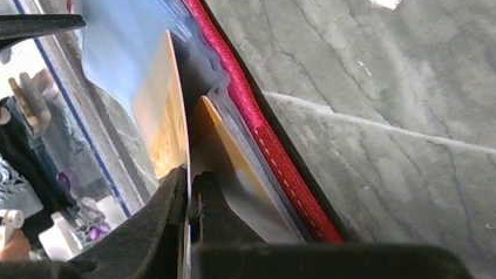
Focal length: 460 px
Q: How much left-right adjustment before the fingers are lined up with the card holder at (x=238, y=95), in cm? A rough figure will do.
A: It's 1 centimeter to the right.
